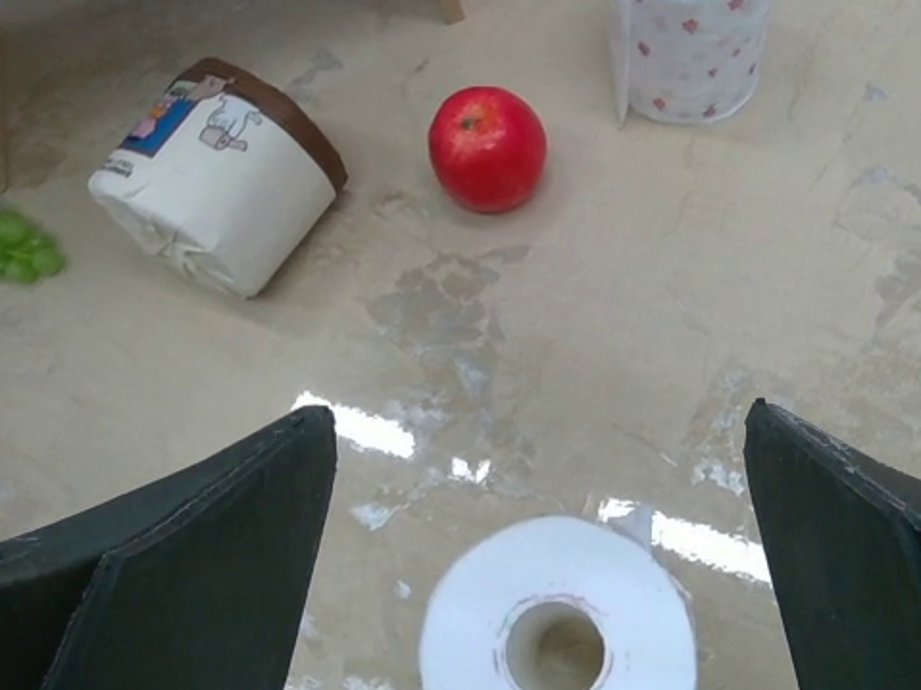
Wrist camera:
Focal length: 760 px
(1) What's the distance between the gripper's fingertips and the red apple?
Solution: The distance from the fingertips to the red apple is 344 mm.
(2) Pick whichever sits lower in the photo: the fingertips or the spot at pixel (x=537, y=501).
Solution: In the photo, the spot at pixel (x=537, y=501) appears lower than the fingertips.
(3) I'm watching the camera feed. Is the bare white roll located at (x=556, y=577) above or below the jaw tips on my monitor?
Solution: The bare white roll located at (x=556, y=577) appears below the jaw tips in the image.
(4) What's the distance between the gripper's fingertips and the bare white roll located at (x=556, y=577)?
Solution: The distance from the fingertips to the bare white roll located at (x=556, y=577) is 180 mm.
